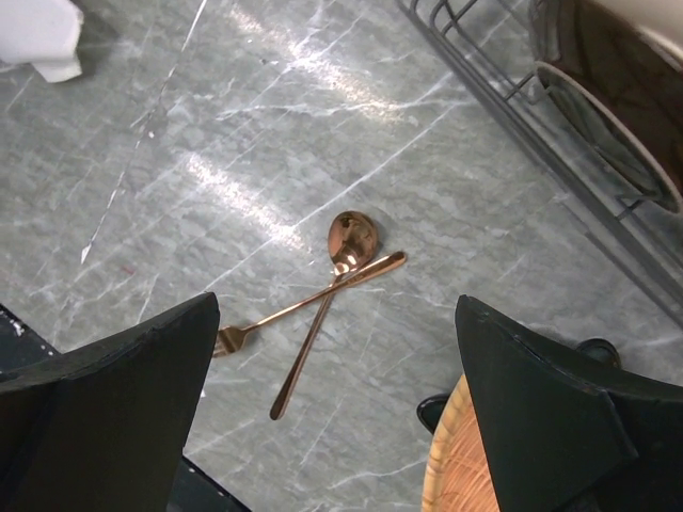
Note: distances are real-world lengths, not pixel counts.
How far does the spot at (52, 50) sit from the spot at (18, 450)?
0.434m
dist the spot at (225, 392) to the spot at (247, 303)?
0.092m
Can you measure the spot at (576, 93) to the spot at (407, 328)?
0.205m
